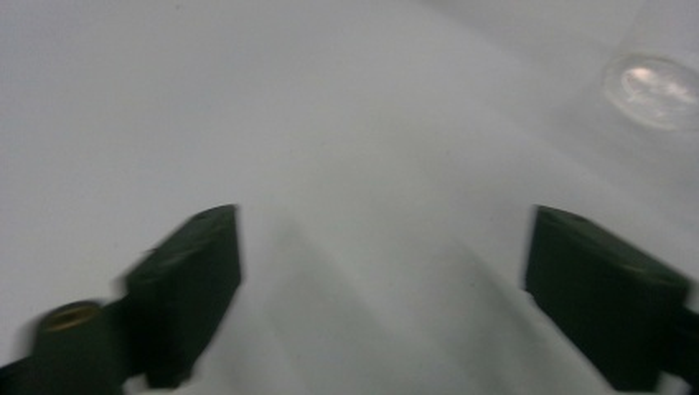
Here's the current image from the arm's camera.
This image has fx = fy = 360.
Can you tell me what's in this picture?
A blurry view of a pale, smooth surface with two dark gripper fingers at the bottom and part of a clear, rounded object at the upper right.
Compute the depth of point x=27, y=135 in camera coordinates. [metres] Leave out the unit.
0.149
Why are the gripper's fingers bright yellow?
They aren't; they're dark, nearly black.
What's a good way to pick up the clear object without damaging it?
Grip its sides gently.
